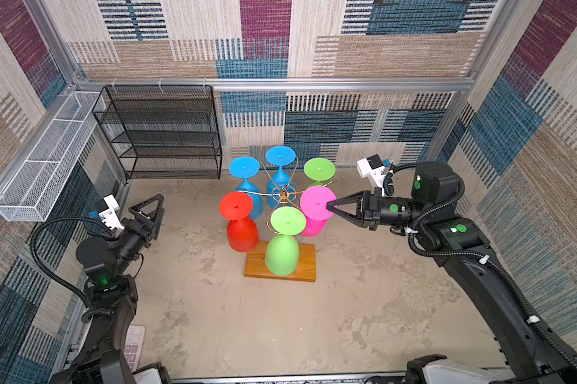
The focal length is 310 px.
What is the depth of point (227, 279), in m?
0.946
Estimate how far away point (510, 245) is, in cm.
84.2
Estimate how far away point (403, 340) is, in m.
0.833
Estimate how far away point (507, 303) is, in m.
0.440
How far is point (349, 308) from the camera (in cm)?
89.2
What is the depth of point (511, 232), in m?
0.837
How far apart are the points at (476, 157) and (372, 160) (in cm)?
55.1
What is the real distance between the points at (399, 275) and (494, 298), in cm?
51.8
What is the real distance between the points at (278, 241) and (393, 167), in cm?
29.0
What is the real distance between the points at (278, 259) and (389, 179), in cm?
29.7
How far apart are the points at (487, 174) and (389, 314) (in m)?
0.500
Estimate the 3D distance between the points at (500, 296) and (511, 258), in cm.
51.4
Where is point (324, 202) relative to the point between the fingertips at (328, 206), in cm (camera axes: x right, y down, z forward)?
-0.8, -0.9, 0.3
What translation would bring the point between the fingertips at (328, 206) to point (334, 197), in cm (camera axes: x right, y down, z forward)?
1.3, -1.8, 0.1
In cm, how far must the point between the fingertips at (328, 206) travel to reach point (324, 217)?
2.6
